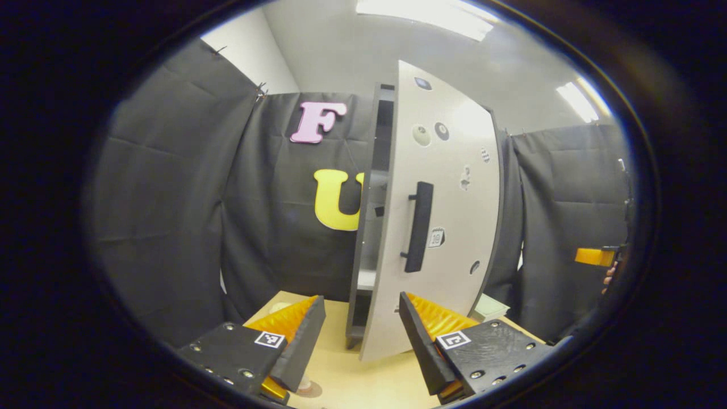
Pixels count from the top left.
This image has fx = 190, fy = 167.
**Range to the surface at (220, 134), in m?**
0.658 meters

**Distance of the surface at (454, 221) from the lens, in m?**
0.321 meters

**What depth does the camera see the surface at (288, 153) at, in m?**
0.861 meters

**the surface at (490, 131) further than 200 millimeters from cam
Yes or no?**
yes

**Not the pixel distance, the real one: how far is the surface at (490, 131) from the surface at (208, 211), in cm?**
118.7 centimeters

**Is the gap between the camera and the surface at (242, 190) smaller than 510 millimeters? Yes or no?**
no

